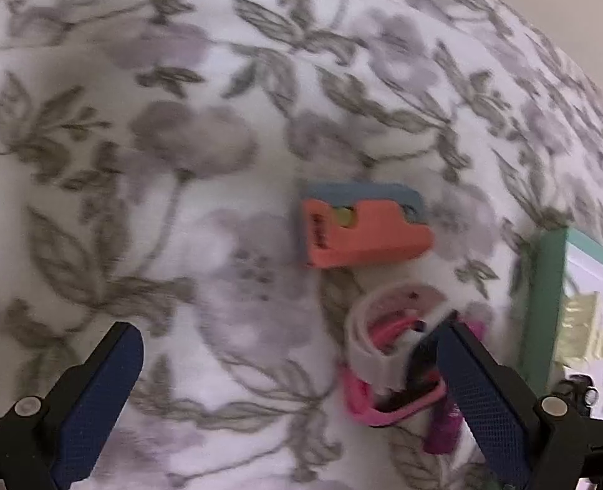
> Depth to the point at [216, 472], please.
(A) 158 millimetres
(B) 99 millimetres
A
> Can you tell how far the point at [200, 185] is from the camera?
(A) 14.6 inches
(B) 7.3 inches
B
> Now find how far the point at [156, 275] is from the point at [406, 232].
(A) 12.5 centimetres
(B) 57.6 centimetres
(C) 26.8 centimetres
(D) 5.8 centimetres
A
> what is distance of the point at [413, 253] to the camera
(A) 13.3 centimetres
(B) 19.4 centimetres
B
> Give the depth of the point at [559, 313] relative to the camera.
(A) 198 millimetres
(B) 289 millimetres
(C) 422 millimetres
A
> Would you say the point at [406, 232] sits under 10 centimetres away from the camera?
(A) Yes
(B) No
B
